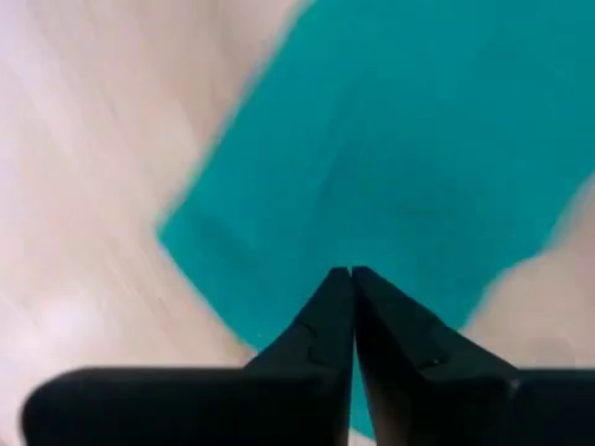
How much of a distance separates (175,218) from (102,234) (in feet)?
0.10

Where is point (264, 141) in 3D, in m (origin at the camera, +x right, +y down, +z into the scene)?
(-0.011, -0.027, 0.135)

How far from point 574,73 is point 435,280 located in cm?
7.7

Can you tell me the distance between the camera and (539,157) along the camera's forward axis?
123mm

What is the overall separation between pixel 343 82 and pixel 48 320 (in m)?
0.14

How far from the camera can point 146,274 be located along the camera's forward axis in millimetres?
152

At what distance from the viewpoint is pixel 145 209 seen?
0.15 meters

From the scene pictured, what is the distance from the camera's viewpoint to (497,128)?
0.405 ft

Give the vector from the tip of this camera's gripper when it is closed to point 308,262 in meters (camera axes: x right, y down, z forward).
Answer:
(-0.012, -0.004, 0.033)

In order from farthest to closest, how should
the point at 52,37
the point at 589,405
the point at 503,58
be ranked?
the point at 52,37, the point at 503,58, the point at 589,405

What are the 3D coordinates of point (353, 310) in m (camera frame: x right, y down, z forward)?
(0.011, 0.017, 0.078)

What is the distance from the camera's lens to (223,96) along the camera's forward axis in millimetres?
136

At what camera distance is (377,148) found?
0.13 meters

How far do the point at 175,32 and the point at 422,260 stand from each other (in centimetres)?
11.3

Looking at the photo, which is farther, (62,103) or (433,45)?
(62,103)

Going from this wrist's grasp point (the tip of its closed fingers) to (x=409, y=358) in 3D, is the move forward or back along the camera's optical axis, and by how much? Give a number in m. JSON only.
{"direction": "back", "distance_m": 0.048}

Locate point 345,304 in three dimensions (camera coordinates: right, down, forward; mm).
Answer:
(10, 16, 79)

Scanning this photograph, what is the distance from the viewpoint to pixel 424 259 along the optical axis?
0.14 meters

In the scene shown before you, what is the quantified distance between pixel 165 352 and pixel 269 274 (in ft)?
0.18

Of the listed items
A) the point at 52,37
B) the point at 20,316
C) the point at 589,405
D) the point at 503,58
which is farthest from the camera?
the point at 20,316

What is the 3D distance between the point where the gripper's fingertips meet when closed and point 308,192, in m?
0.04

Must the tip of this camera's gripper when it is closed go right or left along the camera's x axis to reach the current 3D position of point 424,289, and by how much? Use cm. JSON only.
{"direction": "right", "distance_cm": 2.9}

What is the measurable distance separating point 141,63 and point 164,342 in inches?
4.00

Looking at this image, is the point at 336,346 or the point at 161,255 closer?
the point at 336,346

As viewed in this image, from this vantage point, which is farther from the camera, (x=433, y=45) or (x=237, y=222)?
(x=237, y=222)

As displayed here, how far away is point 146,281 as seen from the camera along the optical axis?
0.500ft

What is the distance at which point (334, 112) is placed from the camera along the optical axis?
13.0 centimetres
